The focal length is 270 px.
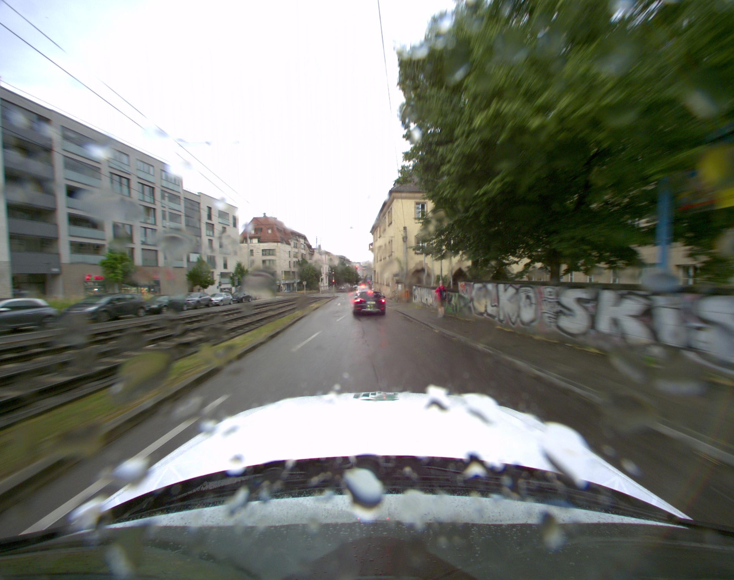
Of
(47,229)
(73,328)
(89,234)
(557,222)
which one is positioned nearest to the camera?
(557,222)

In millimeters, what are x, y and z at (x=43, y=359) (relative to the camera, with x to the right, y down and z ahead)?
(-7958, 1707, 6656)

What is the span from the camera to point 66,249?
92.3 ft

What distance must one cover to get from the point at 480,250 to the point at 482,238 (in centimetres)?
50

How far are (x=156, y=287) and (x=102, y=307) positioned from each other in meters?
27.4

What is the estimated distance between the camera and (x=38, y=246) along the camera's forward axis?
2822 cm

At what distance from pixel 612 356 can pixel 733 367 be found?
174 cm

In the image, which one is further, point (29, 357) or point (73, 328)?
point (73, 328)

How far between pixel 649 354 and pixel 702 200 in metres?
3.13

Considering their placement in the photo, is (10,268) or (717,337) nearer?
(717,337)

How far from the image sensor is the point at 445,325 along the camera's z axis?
11306 mm

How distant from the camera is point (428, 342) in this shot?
8269 millimetres

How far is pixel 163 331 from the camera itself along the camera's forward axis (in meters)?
11.0

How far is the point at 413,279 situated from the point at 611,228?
27903 mm

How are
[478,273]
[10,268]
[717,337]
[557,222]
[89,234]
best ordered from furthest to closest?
[89,234] → [10,268] → [478,273] → [557,222] → [717,337]

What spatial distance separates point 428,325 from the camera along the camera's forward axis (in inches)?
452

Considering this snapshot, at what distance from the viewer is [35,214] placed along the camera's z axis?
2789cm

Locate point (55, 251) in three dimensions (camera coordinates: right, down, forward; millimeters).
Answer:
(-32148, -3723, 27871)

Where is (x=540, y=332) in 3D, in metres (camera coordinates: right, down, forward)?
(4.65, 1.19, 7.57)

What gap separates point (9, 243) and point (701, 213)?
42.5 meters

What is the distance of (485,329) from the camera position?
32.1 feet

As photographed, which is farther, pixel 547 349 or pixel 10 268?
pixel 10 268

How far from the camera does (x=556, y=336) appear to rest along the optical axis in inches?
277
